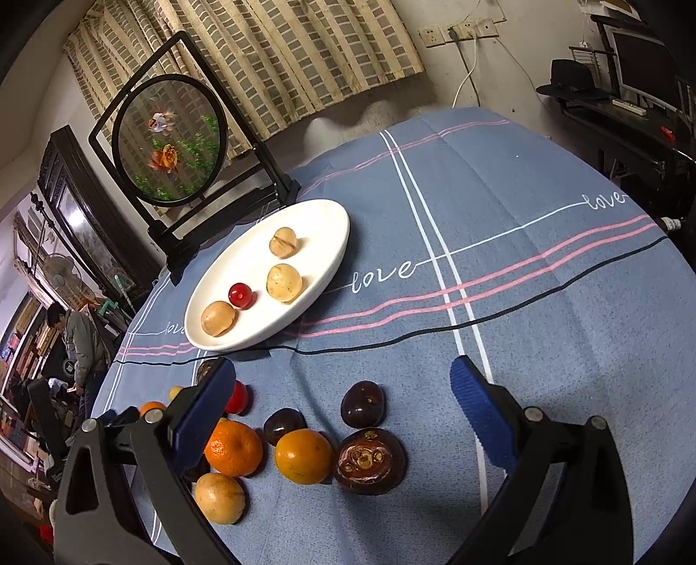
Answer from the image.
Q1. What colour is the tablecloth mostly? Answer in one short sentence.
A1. The tablecloth is mostly greyish blue.

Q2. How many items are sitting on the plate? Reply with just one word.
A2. Four

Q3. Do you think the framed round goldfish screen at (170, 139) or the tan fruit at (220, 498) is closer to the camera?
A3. Should be the tan fruit.

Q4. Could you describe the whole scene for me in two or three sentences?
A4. A gripper reaches over a cloth-covered table where assorted round fruits are gathered, with a plate holding a few more and a round decorative screen in a black frame behind it. The room beyond has patterned curtains, wall sockets and a desk with a monitor. A person stands in the background on the left.

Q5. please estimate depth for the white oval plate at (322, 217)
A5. 13.6 inches from the camera.

